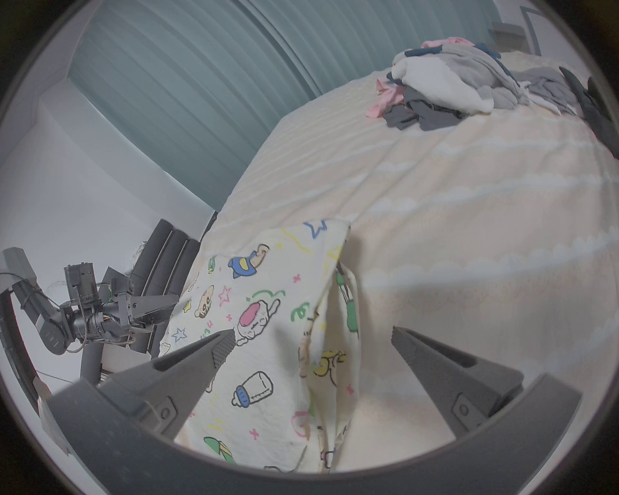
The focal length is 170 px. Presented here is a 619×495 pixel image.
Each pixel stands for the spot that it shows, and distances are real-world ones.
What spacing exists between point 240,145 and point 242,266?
1503 millimetres

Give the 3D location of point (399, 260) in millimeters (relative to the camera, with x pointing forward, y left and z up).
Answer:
(126, -74, -11)

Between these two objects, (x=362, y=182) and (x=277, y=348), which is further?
(x=362, y=182)

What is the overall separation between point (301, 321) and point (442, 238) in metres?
0.13

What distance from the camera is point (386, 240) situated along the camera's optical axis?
5.56 inches

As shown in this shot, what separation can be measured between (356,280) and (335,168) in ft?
0.63

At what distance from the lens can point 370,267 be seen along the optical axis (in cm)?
13.7

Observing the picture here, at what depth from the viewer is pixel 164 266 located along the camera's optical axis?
1.25 metres

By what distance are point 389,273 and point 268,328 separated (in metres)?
0.10

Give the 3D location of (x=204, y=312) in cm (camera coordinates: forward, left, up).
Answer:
(17.5, 12.7, -7.9)

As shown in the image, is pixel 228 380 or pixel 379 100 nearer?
pixel 228 380

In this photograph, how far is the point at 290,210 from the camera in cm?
25.3

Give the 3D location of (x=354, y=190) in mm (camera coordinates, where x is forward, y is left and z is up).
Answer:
(199, -56, 70)

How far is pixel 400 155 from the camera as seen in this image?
187 millimetres

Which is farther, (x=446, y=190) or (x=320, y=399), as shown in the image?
(x=446, y=190)

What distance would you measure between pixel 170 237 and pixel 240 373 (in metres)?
1.84

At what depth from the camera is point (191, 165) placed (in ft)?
4.34

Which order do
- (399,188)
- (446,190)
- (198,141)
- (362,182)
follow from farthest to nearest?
(198,141), (362,182), (399,188), (446,190)

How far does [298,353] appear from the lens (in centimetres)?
9.2

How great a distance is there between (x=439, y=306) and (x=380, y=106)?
0.37 metres

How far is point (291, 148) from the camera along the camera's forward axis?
1.419 ft

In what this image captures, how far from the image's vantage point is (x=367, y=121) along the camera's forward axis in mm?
293

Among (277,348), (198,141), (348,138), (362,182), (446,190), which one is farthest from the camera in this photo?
(198,141)
